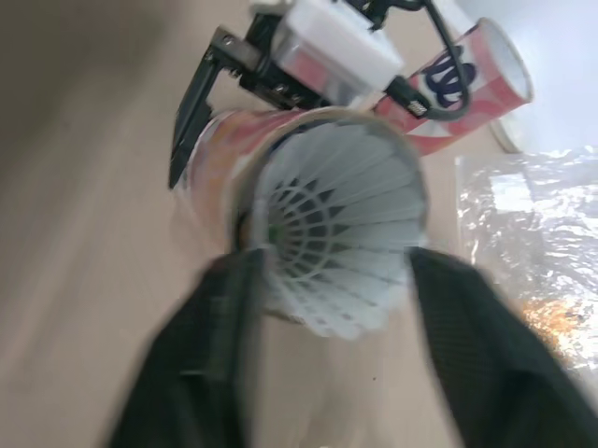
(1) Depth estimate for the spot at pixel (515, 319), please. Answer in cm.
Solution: 6.7
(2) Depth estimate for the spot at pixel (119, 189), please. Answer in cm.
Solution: 20.2
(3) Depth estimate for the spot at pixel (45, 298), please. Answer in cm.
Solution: 16.5
